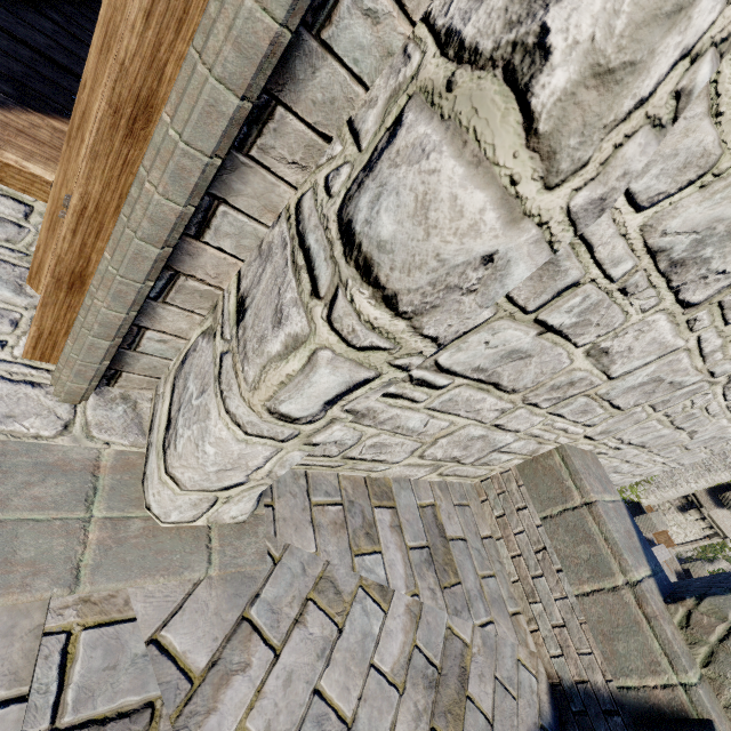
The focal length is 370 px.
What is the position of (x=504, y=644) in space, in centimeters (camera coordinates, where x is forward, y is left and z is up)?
(293, -111, -224)

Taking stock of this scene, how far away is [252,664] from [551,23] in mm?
2458

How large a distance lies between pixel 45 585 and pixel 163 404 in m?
0.79

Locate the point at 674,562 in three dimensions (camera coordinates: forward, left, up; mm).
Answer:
(30766, -26007, -16585)

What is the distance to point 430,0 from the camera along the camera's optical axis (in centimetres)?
96

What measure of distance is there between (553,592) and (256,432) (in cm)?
329

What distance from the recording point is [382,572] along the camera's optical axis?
8.22 feet

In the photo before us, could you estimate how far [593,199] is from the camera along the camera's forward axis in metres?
0.78

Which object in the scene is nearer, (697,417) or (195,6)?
(195,6)

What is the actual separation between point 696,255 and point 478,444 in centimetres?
184

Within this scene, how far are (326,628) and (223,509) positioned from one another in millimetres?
908

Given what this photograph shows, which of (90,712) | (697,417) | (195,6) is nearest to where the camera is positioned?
(195,6)

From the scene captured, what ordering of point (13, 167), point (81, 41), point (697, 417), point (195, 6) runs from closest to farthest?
point (195, 6) → point (13, 167) → point (81, 41) → point (697, 417)

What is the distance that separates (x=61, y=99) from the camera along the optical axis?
2.59 m

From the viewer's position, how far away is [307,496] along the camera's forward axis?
8.00 feet

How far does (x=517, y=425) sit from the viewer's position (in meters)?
2.72

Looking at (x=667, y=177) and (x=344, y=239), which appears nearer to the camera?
(x=344, y=239)

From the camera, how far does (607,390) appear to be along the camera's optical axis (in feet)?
8.27

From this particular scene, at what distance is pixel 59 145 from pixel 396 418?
9.01 ft

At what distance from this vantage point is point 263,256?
136 cm

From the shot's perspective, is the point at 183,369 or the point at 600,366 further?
the point at 600,366

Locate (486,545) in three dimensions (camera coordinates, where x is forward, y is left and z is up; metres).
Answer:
(3.54, -1.17, -1.74)

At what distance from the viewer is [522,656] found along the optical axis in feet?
9.98
